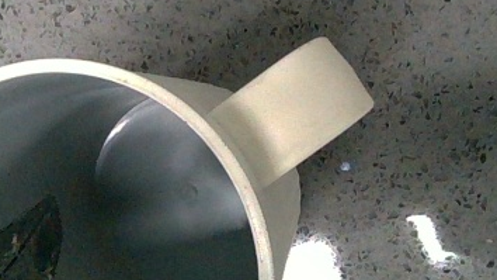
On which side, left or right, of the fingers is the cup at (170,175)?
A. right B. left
B
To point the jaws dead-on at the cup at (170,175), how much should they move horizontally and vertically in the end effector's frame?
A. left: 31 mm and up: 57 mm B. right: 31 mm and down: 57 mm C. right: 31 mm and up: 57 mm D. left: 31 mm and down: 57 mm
D
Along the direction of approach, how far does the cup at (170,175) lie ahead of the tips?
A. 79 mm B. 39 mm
A
